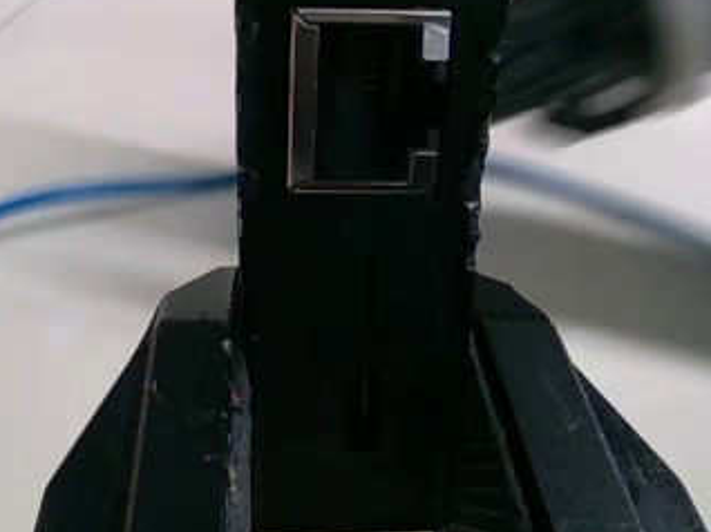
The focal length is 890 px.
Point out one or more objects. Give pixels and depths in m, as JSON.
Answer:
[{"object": "box", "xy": [370, 195], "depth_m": 0.076}]

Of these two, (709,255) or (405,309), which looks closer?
(405,309)

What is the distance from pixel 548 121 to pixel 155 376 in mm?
220

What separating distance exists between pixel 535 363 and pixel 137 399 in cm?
3.4

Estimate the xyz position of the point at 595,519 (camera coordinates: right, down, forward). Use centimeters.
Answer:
(1.7, 1.8, 6.5)

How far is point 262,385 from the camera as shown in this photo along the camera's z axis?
79 millimetres

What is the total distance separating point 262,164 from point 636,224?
0.274 metres

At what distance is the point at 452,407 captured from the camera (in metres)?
0.082

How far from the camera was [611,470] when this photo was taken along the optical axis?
0.069 metres

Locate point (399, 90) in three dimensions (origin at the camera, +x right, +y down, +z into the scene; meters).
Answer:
(0.004, -0.015, 0.075)

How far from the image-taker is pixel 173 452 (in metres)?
0.065

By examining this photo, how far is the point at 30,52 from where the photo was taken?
0.362 m

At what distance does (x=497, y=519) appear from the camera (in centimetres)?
7.0

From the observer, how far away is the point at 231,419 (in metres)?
0.068

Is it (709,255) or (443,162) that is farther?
(709,255)

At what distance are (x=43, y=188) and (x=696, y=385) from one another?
206 millimetres

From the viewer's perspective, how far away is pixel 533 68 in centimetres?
24.8
